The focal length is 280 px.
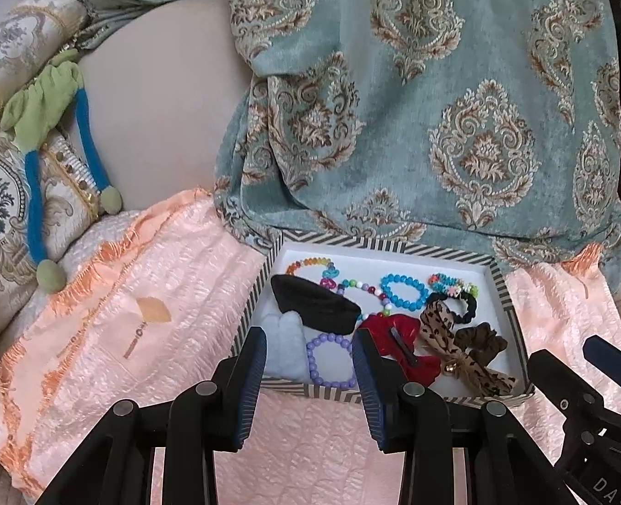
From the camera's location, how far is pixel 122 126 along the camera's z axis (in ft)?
1.716

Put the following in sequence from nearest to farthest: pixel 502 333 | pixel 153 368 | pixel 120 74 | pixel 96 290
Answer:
pixel 153 368 < pixel 502 333 < pixel 96 290 < pixel 120 74

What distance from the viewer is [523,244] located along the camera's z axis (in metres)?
0.415

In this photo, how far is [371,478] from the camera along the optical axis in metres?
0.188

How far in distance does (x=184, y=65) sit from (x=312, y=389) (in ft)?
1.973

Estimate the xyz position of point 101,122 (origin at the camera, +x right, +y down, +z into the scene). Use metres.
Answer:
(-0.527, -0.342, 0.518)

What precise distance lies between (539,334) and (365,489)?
317 millimetres

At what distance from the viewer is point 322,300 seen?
12.34 inches

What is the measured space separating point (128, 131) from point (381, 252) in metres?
0.622

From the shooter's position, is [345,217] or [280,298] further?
[345,217]

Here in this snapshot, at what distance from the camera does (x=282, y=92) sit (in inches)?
15.34

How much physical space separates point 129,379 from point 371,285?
33.6 cm

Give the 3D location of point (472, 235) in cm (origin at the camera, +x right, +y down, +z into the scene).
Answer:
(28.4, -3.4, 44.1)

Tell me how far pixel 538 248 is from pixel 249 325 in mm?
513

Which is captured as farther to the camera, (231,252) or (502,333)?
(231,252)

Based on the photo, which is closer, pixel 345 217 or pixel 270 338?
pixel 270 338

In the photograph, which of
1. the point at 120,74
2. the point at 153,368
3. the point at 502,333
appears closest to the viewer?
the point at 153,368

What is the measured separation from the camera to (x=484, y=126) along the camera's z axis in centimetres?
38.3

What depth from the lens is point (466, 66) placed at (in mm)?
355

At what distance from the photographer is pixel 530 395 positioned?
0.203 meters

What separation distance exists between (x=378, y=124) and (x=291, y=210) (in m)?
0.216

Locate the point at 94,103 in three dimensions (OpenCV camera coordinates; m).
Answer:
(-0.549, -0.394, 0.494)

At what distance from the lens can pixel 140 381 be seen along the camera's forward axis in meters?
0.254
